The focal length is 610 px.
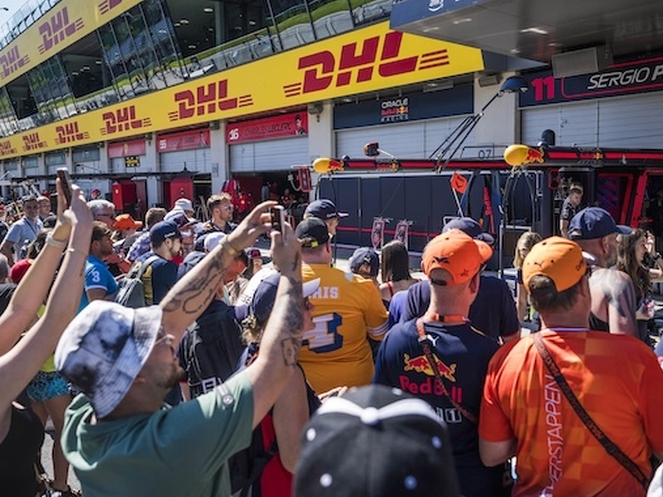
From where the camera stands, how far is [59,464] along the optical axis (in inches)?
181

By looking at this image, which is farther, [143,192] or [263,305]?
[143,192]

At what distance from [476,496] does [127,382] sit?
1.49 metres

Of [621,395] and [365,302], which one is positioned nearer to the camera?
[621,395]

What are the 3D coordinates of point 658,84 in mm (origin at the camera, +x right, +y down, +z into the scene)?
(6586, -3306, 11992)

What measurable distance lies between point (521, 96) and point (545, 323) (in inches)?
512

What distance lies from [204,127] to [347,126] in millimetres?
8912

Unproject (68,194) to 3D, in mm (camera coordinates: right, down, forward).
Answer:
(-1178, -243, 2812)

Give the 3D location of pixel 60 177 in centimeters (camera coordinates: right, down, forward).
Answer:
(-121, -32, 281)

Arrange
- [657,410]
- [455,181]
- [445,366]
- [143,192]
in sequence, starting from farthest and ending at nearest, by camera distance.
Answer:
1. [143,192]
2. [455,181]
3. [445,366]
4. [657,410]

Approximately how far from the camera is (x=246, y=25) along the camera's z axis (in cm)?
2875

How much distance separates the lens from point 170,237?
17.7 feet

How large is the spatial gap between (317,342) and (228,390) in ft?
5.49

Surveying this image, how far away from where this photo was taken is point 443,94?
16.0m

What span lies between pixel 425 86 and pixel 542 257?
1479 cm

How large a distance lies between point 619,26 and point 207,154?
18.4 meters

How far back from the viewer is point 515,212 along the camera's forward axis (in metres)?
13.4

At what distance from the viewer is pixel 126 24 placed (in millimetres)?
28173

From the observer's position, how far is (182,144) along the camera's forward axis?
27.4 meters

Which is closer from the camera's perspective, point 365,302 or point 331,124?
point 365,302

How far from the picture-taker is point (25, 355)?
2179 mm

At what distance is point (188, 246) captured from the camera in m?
7.19

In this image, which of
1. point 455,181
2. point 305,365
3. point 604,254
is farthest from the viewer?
point 455,181
